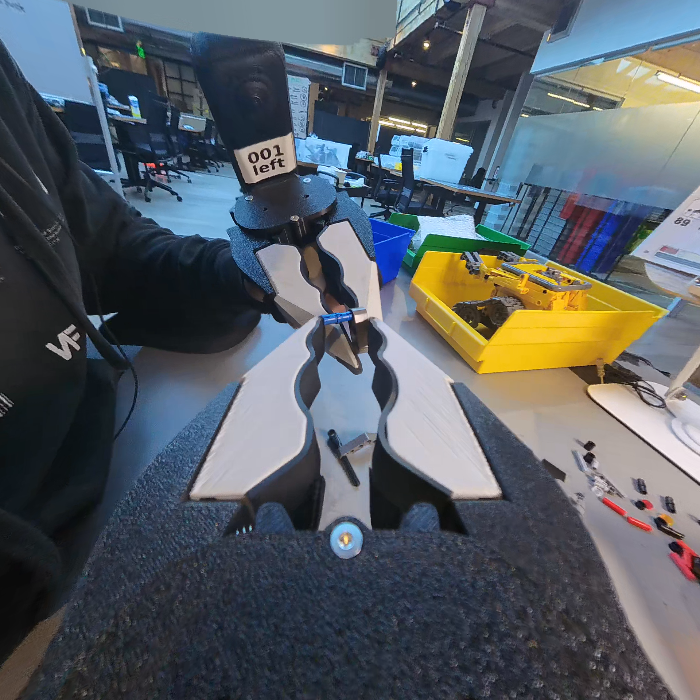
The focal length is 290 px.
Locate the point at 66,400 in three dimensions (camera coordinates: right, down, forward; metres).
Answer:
(-0.190, 0.034, 0.197)

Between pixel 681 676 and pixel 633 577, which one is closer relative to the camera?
pixel 681 676

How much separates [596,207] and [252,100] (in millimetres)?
5474

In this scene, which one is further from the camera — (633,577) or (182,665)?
(633,577)

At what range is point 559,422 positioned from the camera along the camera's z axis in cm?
33.8

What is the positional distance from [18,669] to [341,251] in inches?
10.15

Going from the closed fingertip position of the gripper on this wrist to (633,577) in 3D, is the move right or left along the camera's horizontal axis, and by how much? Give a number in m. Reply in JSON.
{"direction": "right", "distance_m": 0.202}

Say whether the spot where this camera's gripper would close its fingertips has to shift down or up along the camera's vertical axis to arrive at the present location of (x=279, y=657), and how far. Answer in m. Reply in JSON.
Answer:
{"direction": "down", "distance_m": 0.056}

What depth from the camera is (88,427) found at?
0.21 metres

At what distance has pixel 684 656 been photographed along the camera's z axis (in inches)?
6.96

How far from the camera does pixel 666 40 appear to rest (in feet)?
10.04

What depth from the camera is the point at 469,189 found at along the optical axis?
3.11 m

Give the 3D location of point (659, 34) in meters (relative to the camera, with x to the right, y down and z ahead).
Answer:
(3.261, -3.319, 3.092)

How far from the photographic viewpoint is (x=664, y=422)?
1.187ft

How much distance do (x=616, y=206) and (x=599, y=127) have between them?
1085mm

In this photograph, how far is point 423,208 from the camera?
3.40m

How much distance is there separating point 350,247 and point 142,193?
4.83 metres

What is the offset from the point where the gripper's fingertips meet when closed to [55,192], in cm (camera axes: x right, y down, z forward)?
(-23.4, -11.0, 8.0)

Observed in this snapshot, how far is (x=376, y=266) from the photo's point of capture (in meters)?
0.18

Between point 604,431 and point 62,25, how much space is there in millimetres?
3174

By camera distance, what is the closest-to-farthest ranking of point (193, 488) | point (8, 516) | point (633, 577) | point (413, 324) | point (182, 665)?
point (182, 665)
point (193, 488)
point (8, 516)
point (633, 577)
point (413, 324)

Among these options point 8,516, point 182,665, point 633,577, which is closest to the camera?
point 182,665

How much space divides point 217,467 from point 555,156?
6116mm

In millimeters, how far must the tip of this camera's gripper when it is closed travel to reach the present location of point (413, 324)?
352

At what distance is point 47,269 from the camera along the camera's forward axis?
7.61 inches

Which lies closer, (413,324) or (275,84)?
(275,84)

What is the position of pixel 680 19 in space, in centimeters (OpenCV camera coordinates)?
(330.9, -330.9, 293.8)
